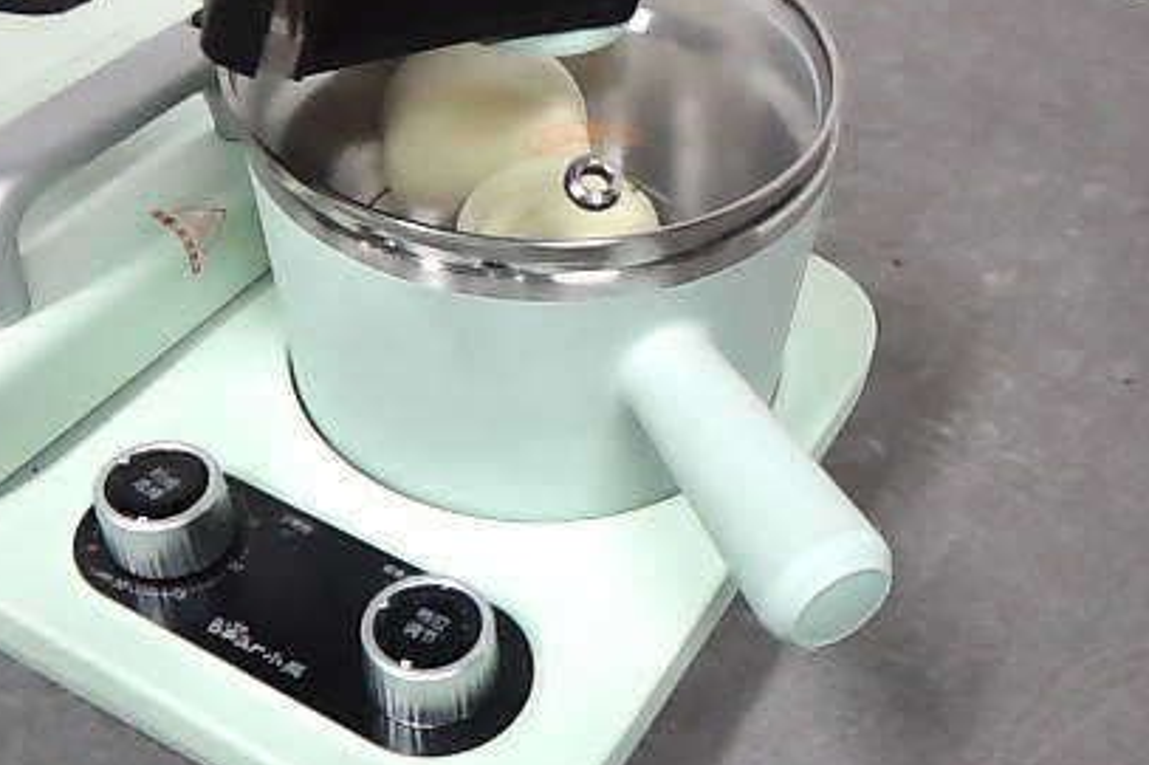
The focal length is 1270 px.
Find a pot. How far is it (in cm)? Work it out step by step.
Location: (501, 376)
Edges: (288, 325), (802, 274)
Size in the image = sqrt((802 - 288)^2 + (325 - 274)^2) = 517 px
Actual size ≈ 13.9 cm
Depth = focal length * actual size / size in the image = 1270 * 13.9 / 517 = 34.1 cm
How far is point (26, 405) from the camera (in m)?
0.35
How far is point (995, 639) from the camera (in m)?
0.40
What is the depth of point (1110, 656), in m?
0.40
